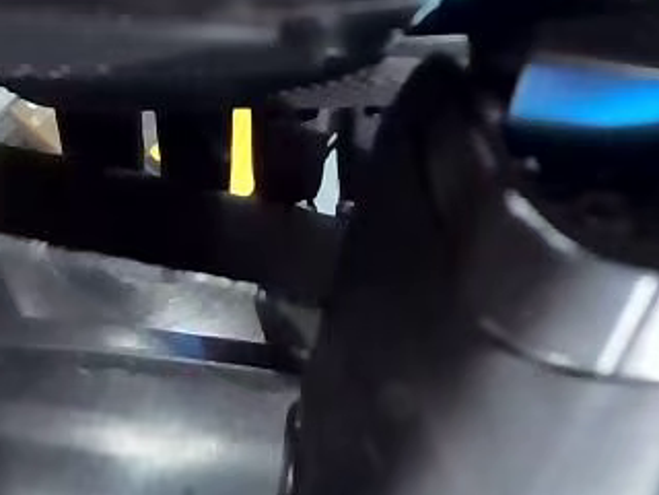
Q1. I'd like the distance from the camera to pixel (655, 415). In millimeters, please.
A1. The camera is 57 millimeters from pixel (655, 415).

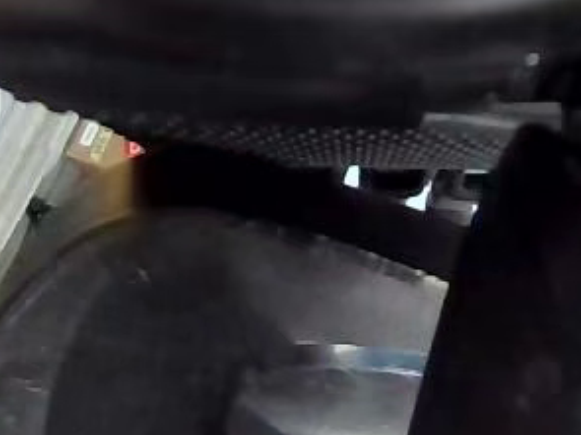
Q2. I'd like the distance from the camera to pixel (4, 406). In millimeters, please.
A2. The camera is 104 millimeters from pixel (4, 406).

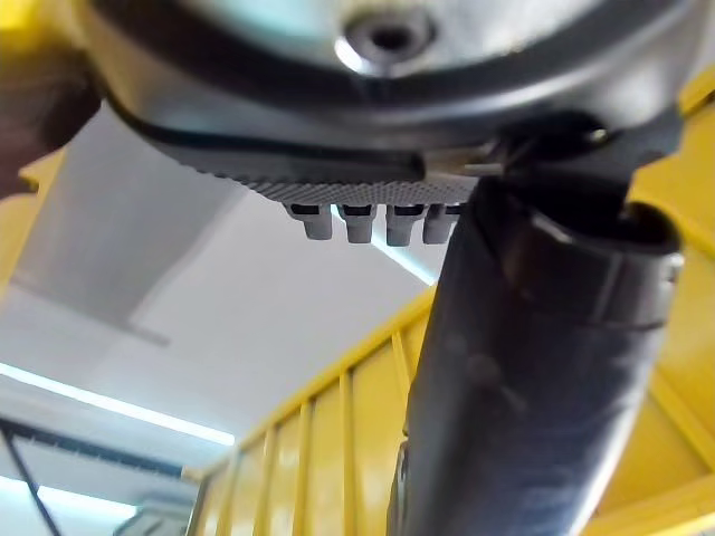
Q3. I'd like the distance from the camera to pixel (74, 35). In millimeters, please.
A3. The camera is 64 millimeters from pixel (74, 35).

